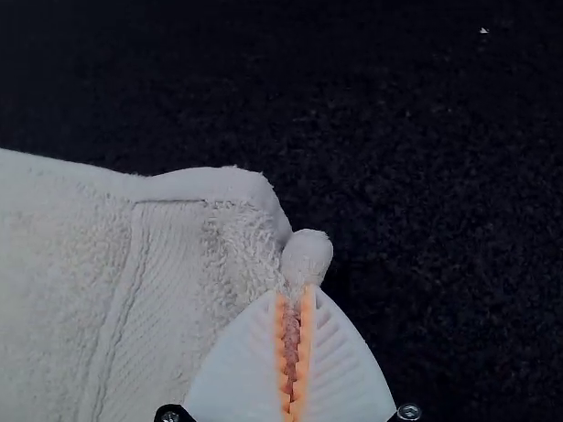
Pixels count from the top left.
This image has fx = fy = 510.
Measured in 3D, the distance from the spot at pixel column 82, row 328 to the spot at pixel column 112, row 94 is 10 centimetres.
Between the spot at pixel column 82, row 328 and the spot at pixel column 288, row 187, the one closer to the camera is the spot at pixel column 82, row 328.
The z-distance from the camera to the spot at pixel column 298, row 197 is 14 centimetres.
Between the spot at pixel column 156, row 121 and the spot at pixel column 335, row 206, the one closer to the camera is the spot at pixel column 335, row 206.
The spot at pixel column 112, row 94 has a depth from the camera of 17 centimetres.
